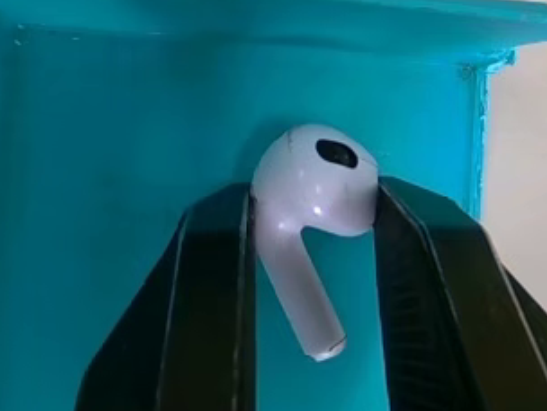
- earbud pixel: (310, 202)
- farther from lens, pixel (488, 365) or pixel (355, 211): Pixel (355, 211).
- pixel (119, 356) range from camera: 2.6 in.
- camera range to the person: Not in frame.
